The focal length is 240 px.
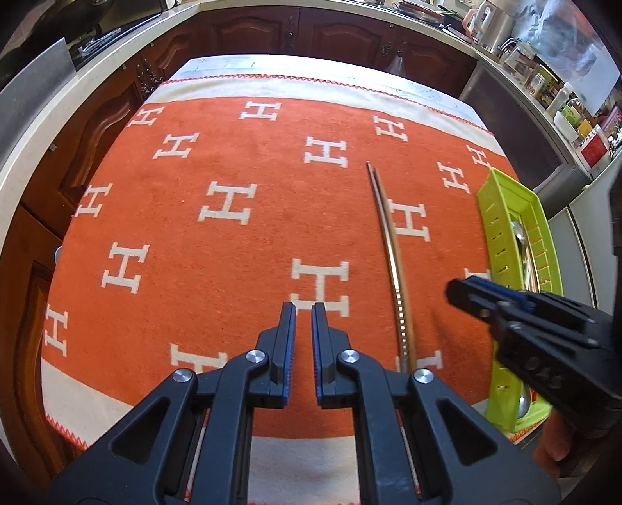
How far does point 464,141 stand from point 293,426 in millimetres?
455

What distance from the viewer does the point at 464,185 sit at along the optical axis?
26.7 cm

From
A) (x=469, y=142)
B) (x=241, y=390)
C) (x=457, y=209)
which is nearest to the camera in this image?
(x=241, y=390)

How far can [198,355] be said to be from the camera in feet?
0.50

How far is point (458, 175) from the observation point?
10.76 inches

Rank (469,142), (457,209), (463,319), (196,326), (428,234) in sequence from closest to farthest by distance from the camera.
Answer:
(196,326)
(463,319)
(428,234)
(457,209)
(469,142)

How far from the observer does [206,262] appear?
18.3 centimetres

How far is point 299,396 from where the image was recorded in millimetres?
152

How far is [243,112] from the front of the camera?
26.2 centimetres

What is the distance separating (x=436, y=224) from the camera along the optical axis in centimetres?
23.1

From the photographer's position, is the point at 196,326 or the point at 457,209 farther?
the point at 457,209

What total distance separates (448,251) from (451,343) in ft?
0.31

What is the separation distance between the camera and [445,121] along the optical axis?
331 mm

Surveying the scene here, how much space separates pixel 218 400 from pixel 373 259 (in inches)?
6.78

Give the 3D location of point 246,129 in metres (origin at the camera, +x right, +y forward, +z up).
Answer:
(-0.075, 0.249, 0.145)

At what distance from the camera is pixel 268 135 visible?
24.8 centimetres

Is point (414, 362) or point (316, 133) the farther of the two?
point (316, 133)

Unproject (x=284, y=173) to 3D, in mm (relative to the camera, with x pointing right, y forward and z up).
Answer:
(-26, 229, 78)

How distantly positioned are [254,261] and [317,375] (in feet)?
0.41

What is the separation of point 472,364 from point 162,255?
0.30m

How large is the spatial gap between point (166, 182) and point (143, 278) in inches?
4.04

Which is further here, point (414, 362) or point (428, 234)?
point (428, 234)

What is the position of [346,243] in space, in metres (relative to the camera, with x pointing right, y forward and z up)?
(0.030, 0.207, 0.008)
